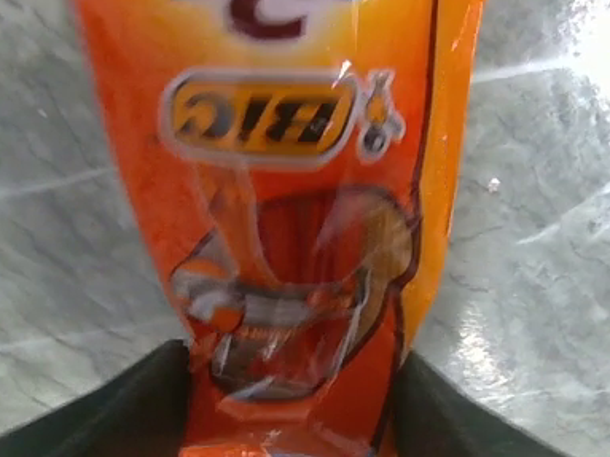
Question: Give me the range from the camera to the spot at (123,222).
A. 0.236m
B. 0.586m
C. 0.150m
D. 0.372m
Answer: C. 0.150m

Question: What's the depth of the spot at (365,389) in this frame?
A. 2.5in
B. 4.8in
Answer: B. 4.8in

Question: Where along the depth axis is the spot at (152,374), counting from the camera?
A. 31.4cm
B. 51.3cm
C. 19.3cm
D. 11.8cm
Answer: D. 11.8cm

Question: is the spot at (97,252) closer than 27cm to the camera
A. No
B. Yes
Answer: B. Yes

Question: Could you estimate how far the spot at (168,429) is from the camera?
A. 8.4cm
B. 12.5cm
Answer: B. 12.5cm

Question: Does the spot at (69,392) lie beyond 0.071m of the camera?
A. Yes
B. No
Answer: A. Yes

